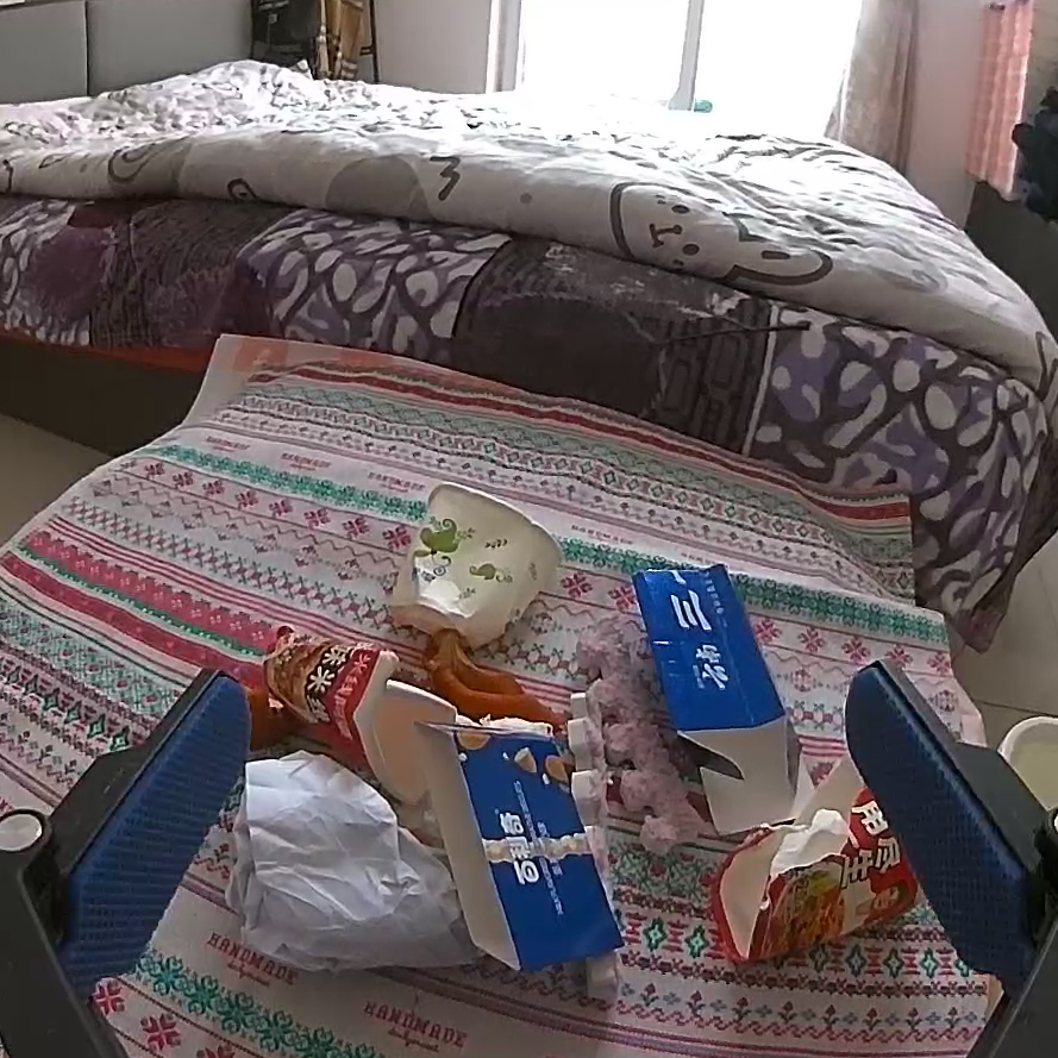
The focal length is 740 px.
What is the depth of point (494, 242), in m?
0.69
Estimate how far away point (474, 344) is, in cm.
63.2
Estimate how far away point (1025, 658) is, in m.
0.75
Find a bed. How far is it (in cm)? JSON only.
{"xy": [445, 244], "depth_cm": 68.7}
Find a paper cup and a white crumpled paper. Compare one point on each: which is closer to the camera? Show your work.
Paper cup: at (481, 565), depth: about 38.8 cm
White crumpled paper: at (326, 863), depth: about 21.9 cm
Compare the depths: 21.9 < 38.8
Closer: white crumpled paper
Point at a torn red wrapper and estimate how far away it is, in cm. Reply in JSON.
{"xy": [326, 684], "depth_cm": 27.6}
